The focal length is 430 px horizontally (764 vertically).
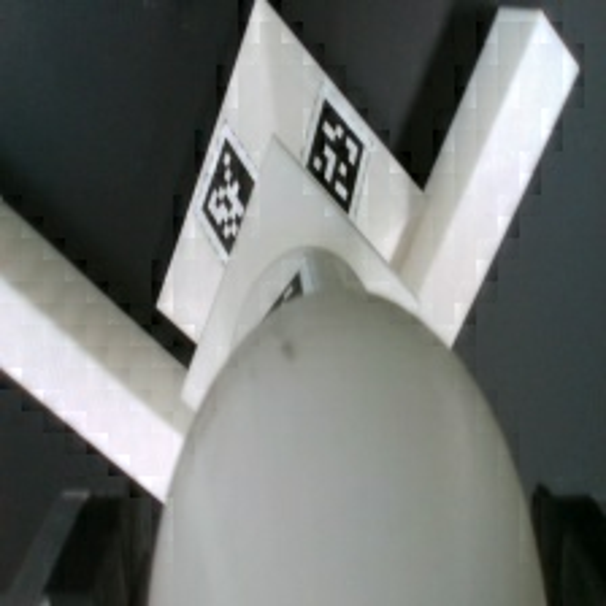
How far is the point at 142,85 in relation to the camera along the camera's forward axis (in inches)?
6.92

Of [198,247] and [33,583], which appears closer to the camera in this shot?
[33,583]

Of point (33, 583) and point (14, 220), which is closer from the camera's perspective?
point (33, 583)

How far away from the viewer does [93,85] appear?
0.571ft

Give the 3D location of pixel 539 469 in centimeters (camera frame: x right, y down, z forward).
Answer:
(12.7, 5.3, 23.4)

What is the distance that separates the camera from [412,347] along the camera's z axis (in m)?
0.062

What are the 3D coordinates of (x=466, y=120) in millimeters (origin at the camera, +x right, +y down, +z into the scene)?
(66, -42, 179)

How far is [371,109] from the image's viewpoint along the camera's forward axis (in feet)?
0.610

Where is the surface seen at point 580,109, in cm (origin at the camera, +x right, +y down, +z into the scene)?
(12.4, -4.8, 19.4)

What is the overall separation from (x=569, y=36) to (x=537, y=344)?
8.4 centimetres

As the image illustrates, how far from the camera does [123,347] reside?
184mm

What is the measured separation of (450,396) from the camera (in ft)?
0.200

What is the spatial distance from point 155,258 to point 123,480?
67mm

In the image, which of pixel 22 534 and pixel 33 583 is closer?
pixel 33 583

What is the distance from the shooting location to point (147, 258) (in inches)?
7.51

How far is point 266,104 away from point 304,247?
5.6cm

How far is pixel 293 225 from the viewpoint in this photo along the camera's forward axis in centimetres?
12.8

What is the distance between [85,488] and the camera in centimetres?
21.2

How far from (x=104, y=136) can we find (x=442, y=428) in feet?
0.544

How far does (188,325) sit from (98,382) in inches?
1.47

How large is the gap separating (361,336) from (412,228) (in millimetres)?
135

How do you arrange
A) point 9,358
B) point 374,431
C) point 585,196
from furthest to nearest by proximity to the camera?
1. point 585,196
2. point 9,358
3. point 374,431

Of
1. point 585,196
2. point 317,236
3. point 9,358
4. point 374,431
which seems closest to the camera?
point 374,431
